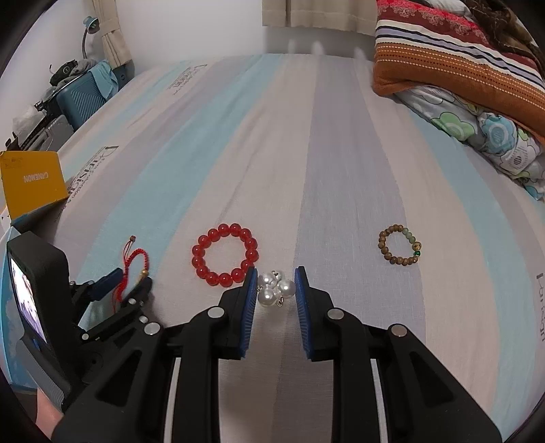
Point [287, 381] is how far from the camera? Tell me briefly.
The range from the camera to point [287, 381] is 15 cm.
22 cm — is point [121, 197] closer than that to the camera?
no
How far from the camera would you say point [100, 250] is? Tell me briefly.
The camera sees point [100, 250] at a depth of 22 cm.
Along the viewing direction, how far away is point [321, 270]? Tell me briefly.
Point [321, 270] sits 21 cm from the camera.
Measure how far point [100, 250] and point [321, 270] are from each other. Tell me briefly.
distance from point [100, 250] to point [321, 270] is roughly 30 cm
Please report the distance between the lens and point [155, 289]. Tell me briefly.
The range from the camera to point [155, 289] is 20 cm.
